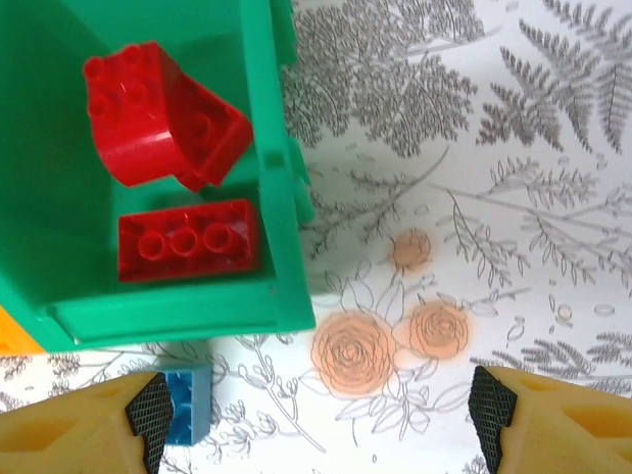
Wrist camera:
the spot at (x=299, y=18) observed depth ... 0.225 m
the spot at (x=493, y=377)-the spot at (x=402, y=237) closer to camera ... The spot at (x=493, y=377)
the spot at (x=383, y=102) camera range ... 0.209 m
measured depth of the spot at (x=429, y=412) ... 0.179 m
